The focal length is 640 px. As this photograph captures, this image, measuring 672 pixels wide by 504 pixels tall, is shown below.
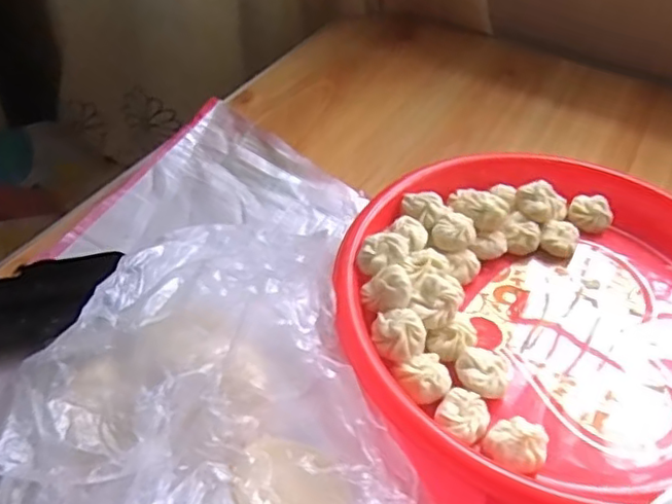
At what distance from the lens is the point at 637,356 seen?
0.422 metres

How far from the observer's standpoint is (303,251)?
382 mm

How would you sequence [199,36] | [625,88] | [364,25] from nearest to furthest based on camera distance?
[625,88] → [364,25] → [199,36]

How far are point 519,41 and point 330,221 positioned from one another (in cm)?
39.9

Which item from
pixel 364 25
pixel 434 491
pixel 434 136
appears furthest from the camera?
pixel 364 25

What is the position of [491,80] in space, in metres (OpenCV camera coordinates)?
(0.168, -0.185, 0.690)

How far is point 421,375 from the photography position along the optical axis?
1.232 ft

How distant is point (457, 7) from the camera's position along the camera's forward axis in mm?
747

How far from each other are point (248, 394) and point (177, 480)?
0.176 ft

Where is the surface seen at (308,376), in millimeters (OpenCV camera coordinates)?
(-14, 64, 329)

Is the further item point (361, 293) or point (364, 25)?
point (364, 25)

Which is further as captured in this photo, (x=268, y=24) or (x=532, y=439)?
(x=268, y=24)

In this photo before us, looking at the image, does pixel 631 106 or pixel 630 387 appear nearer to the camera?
pixel 630 387

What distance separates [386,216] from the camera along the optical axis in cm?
47.1

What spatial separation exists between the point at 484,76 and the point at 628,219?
26.0 centimetres

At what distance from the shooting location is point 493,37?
0.755 meters

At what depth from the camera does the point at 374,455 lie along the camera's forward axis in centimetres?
32.9

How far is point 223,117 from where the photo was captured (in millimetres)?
541

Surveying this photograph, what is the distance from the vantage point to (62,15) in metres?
0.993

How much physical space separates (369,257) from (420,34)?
0.437 metres

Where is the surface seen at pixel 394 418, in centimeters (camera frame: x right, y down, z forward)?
(3.4, 9.5, 36.6)

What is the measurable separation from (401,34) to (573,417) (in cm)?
51.7

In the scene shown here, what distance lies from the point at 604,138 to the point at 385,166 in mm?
227
